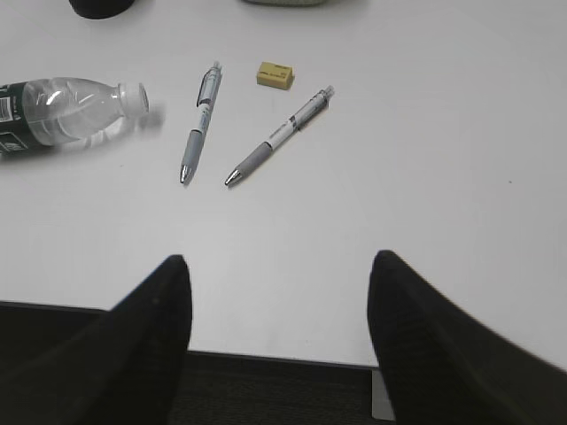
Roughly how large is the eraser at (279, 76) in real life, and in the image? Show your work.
Physical size ≈ 3.5 cm
Edges: (258, 72), (292, 79)
Size in pixels = √((292 - 258)² + (79 - 72)²) = 35 px
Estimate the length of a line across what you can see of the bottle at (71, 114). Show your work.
Physical size ≈ 5.5 cm
Edges: (66, 78), (76, 140)
Size in pixels = √((76 - 66)² + (140 - 78)²) = 63 px
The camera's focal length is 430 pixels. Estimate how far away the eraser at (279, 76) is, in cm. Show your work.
Depth = focal length × physical size / size in pixels = 430 × 3.5 / 35 = 43.0 cm
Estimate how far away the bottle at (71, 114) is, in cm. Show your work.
Depth = focal length × physical size / size in pixels = 430 × 5.5 / 63 = 37.5 cm
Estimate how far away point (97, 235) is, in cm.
36.4
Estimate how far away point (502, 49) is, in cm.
44.7
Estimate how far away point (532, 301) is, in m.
0.321
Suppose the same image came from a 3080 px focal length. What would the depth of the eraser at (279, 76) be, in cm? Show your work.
Depth = focal length × physical size / size in pixels = 3080 × 3.5 / 35 = 308.0 cm
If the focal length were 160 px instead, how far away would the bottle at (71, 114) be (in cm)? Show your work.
Depth = focal length × physical size / size in pixels = 160 × 5.5 / 63 = 14.0 cm
